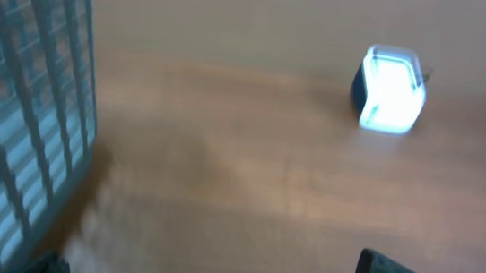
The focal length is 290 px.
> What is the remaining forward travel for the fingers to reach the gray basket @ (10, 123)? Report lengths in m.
Something like 0.106 m.
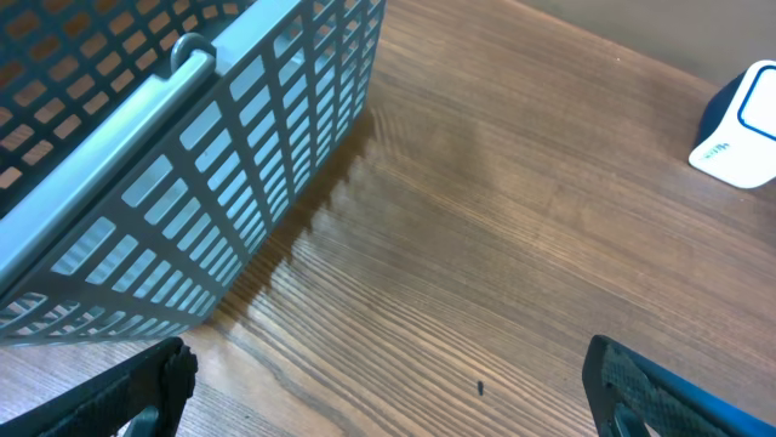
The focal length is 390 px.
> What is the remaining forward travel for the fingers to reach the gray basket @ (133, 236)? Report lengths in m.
Something like 0.096 m.
